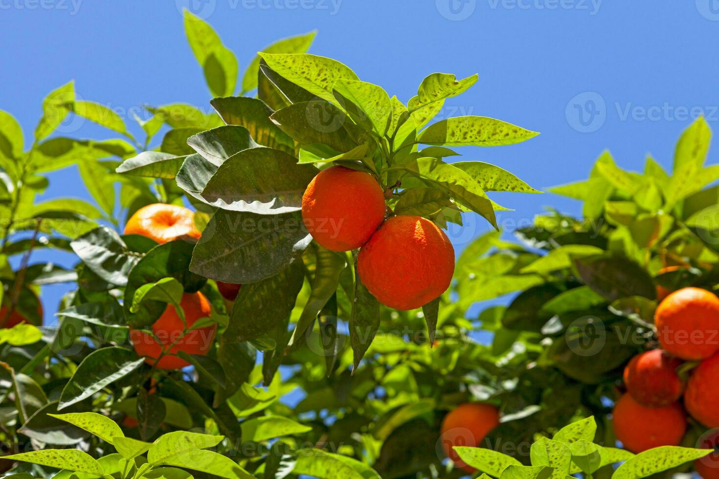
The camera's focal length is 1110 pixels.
1. i need the depth for the green leaf at (x=473, y=132)
I need it in cm.
85cm
2. Say the depth of point (x=684, y=324). I need it in cm.
111cm
3. Tell me the distance between the camera and point (x=152, y=353). I need it in cm.
97cm
4. Does point (x=406, y=138) sit beyond the 110cm mark from the camera? Write 1 for yes and 0 for no.
0
5. How much distance separates the camera from point (x=402, y=207) (cm)?
88cm
6. Not the pixel distance, the real one: how far is point (x=684, y=324) from the green leaf at (x=473, y=132) (cm)?
39cm
